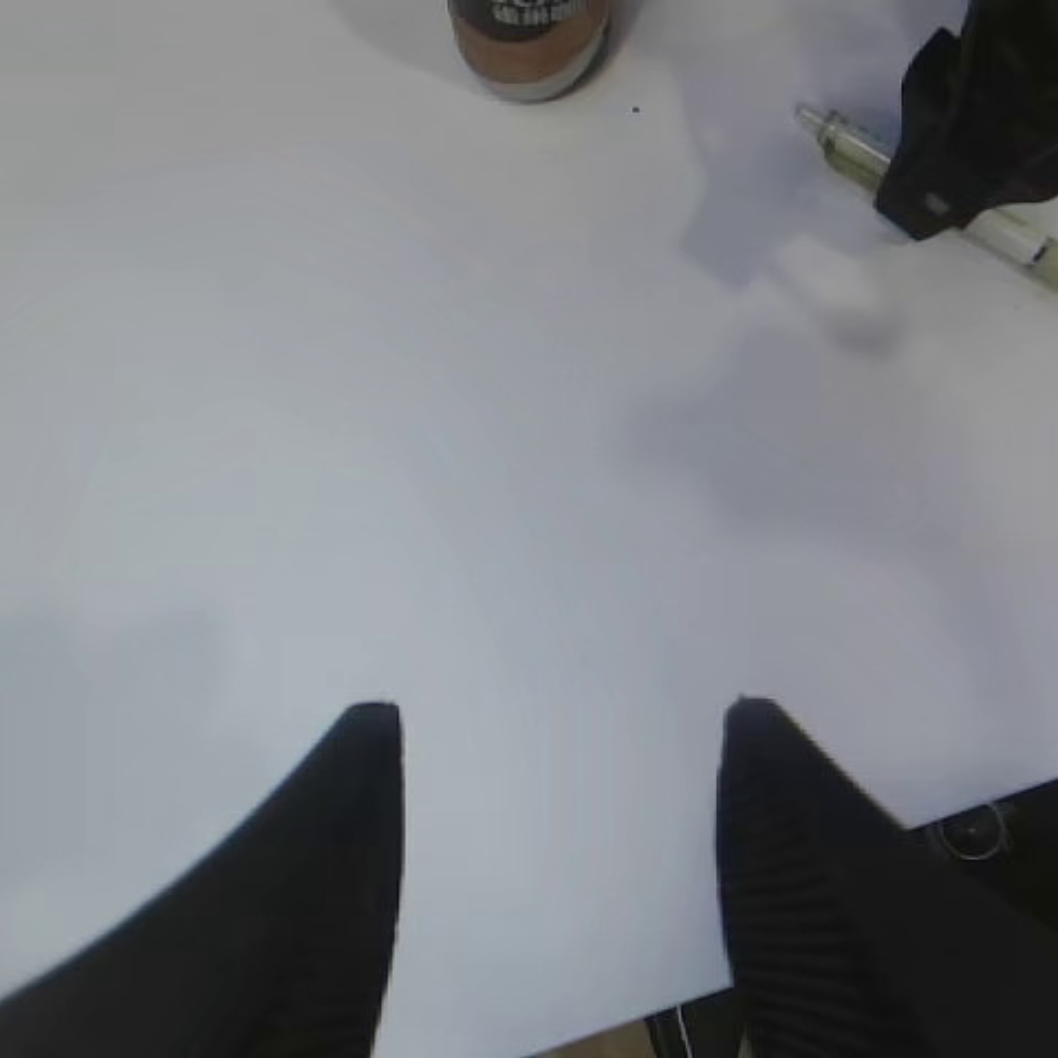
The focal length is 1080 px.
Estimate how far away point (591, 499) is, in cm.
35.2
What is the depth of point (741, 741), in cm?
10.7
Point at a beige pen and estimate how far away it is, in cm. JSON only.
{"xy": [849, 148], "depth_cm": 37.1}
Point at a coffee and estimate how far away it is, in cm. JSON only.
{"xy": [530, 49], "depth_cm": 34.9}
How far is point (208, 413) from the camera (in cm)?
36.4
